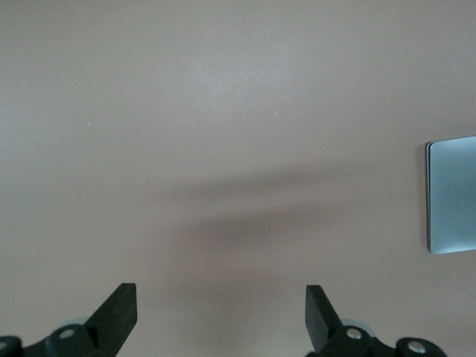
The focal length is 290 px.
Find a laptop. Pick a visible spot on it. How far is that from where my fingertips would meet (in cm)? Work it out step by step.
Where the fingertips would meet: at (222, 290), depth ≈ 16.4 cm
Laptop: at (453, 195), depth ≈ 50.9 cm
Forward = object depth - fingertip depth = 50.9 - 16.4 = 34.5 cm
Right of the fingertips ≈ 39.0 cm
Down from the fingertips ≈ -3.8 cm
Total distance = √(forward² + right² + down²) = √(34.5² + 39.0² + (-3.8)²) = 52.2 cm
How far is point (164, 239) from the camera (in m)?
0.546
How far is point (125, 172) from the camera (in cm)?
52.1
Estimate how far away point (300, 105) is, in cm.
48.9
